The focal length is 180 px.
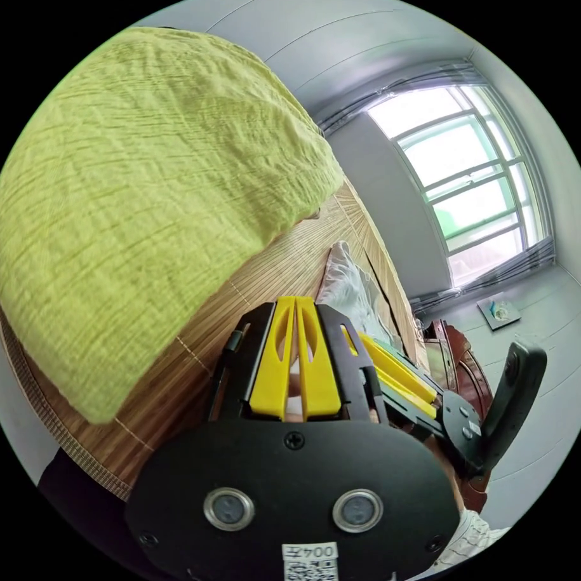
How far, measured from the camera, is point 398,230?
2.853m

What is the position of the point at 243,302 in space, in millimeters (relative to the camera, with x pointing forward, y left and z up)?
(261, 70, -17)

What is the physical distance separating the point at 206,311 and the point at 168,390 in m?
0.105

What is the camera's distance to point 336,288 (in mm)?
479

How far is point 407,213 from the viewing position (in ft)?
8.716

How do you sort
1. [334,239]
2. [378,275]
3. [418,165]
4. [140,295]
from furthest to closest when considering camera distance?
[418,165]
[378,275]
[334,239]
[140,295]

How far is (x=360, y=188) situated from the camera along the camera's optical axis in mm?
2826

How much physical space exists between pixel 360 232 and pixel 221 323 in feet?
3.825

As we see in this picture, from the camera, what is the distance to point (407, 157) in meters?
2.198

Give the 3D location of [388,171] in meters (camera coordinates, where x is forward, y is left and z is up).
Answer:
(2.477, -1.702, 2.116)

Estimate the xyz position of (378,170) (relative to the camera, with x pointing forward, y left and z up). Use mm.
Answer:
(2548, -1536, 2137)

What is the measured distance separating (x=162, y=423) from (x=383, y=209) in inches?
142.69

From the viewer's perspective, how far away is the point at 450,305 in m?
2.796

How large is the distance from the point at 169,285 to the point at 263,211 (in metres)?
0.106

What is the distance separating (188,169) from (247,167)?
2.48 inches

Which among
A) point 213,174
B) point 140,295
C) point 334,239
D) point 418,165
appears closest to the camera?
point 140,295

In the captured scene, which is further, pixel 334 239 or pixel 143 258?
pixel 334 239

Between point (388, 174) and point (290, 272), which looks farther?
point (388, 174)

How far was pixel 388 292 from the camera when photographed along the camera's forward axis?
1.168 metres

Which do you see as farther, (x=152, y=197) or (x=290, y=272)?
(x=290, y=272)

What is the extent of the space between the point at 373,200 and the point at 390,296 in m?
2.489

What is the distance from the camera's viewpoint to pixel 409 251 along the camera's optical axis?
9.552 ft

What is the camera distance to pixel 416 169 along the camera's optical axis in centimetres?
223.6
